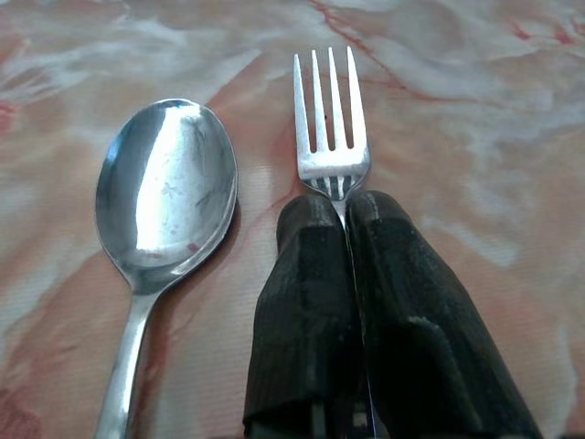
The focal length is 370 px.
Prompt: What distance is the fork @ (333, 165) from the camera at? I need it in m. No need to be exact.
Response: 0.13

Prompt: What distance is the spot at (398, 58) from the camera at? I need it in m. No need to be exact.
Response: 0.18

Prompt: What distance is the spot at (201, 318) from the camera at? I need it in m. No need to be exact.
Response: 0.10

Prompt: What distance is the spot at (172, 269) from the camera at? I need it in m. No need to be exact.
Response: 0.10

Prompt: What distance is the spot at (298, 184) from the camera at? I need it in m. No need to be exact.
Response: 0.13

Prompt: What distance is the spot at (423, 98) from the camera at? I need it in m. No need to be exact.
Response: 0.16

